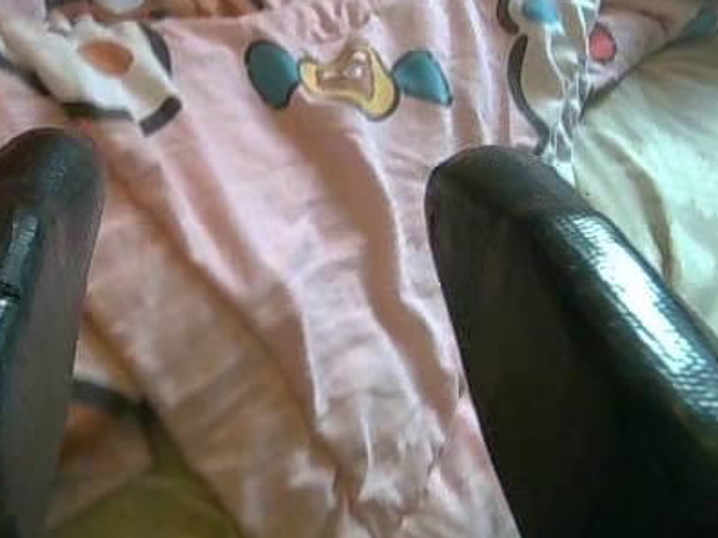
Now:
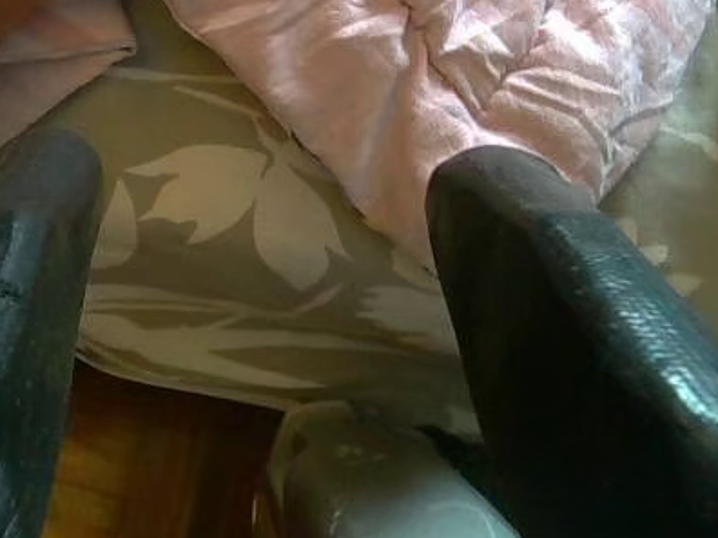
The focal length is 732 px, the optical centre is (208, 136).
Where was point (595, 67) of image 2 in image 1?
[458, 521]
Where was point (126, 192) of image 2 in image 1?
out of view
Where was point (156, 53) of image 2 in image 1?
[165, 467]
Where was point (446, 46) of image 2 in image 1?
[360, 497]
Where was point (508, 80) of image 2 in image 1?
[401, 525]
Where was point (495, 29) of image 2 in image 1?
[395, 484]
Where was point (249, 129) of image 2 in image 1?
[224, 532]
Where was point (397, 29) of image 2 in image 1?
[329, 480]
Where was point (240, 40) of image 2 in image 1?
[226, 479]
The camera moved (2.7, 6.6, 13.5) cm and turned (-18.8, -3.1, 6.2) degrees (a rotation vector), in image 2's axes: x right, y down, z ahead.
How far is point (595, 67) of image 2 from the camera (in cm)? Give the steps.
Same point in image 1: (458, 521)
Lens distortion: small
With the camera's turn undone = (458, 521) rotated by (18.8, 3.1, -6.2) degrees = (500, 228)
Disparity in y = 228 - 67 = 161 px
Pixels from centre = 228 - 136 = 92 px
Depth = (focal length * move down - pixels from centre * move ahead) / disparity = (732 * 6.6 - 92 * 13.5) / 161 = (4831.2 - 1242) / 161 = 3589.2 / 161 = 22.3 cm
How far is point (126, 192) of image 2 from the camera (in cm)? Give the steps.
Same point in image 1: out of view, so can't triangulate
Depth by eye: about 25.2 cm
